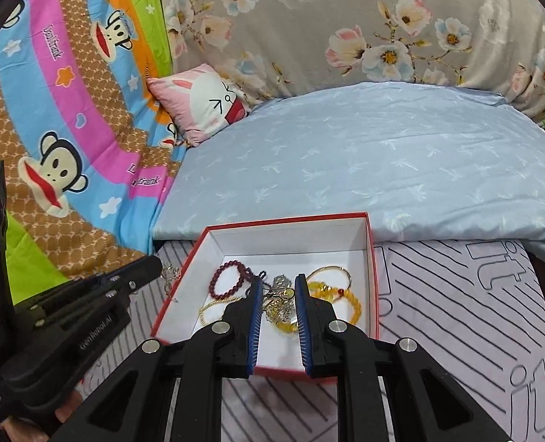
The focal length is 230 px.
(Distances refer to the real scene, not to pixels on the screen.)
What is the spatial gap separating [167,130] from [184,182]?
1.030ft

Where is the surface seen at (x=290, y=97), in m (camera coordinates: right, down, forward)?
(0.076, -0.563, 0.939)

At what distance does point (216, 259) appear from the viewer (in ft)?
1.141

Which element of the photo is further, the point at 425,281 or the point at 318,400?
the point at 425,281

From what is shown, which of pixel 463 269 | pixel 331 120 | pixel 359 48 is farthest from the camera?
pixel 359 48

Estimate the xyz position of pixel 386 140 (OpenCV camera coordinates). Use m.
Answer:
(0.249, -0.180, 0.444)

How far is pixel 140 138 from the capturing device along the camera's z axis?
606 millimetres

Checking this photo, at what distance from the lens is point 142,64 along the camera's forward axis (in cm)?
59.8

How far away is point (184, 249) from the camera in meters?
0.411

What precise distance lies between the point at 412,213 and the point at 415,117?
44.2 cm

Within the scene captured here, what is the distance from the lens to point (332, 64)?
2.516ft

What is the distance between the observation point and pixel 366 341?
2.63 inches

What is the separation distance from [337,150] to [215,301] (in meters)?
0.378

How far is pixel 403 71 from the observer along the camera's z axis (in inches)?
27.13

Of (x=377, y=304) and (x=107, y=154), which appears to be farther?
(x=107, y=154)

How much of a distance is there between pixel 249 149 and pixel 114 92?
19.05 inches

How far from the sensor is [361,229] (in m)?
0.272

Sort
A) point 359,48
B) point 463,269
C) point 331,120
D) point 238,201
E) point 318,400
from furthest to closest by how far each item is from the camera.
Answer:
point 359,48 → point 331,120 → point 238,201 → point 463,269 → point 318,400

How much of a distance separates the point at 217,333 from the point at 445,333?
234mm

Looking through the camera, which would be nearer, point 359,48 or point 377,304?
point 377,304

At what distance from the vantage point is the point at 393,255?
26.8cm

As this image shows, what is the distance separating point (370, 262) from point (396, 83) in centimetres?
88.3

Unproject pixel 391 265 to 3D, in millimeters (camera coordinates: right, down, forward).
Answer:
(149, 55, 258)
